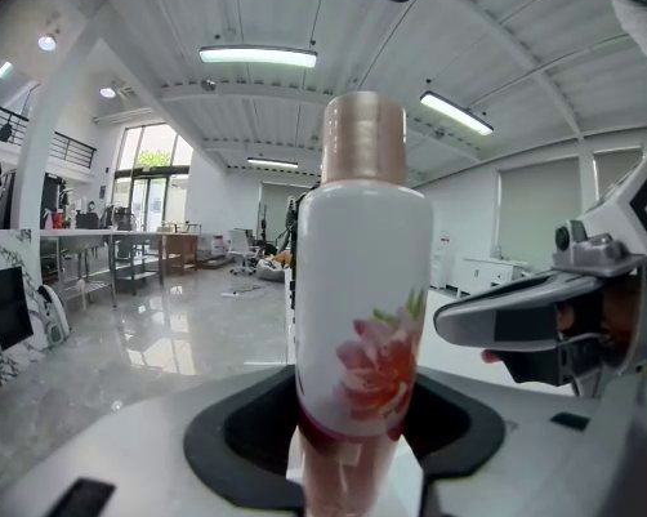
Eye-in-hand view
Which has the larger depth value, the spot at (414, 148) or the spot at (175, 319)?
spot at (414, 148)
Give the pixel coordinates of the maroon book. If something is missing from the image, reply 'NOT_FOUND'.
NOT_FOUND
From where the camera sits, does the spot at (204, 213) lie nearer than the spot at (196, 304)?
nope
Can you tell me which is farther away, the flower-printed bottle or the spot at (227, 335)? If something is missing from the image, reply 'NOT_FOUND'.
spot at (227, 335)
